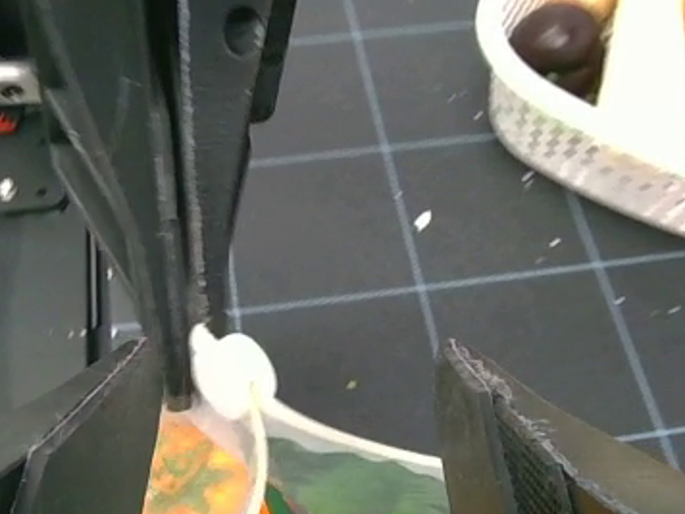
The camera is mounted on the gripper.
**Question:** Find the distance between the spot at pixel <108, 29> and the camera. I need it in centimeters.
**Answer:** Its depth is about 13.5 cm.

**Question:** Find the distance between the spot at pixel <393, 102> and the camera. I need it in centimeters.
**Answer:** Its depth is about 51.2 cm.

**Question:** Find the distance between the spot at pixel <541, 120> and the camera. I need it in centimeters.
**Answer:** Its depth is about 43.2 cm.

